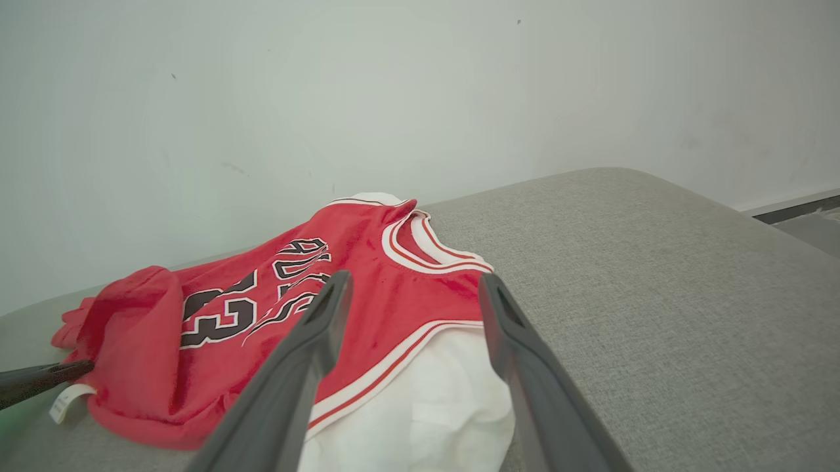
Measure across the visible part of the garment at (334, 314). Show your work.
Real size ≈ 29.8 cm
Opposite edges: (88, 403), (484, 261)
Size in pixels = √((484 − 88)² + (403 − 261)²) = 421 px
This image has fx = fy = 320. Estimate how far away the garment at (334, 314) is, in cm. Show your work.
Depth = focal length × real size ÷ size in pixels = 320 × 29.8 ÷ 421 = 22.7 cm
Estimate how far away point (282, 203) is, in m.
0.601
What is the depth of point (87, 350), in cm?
26.2
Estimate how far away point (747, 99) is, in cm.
57.8
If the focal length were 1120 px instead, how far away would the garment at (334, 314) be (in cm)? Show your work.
Depth = focal length × real size ÷ size in pixels = 1120 × 29.8 ÷ 421 = 79.3 cm
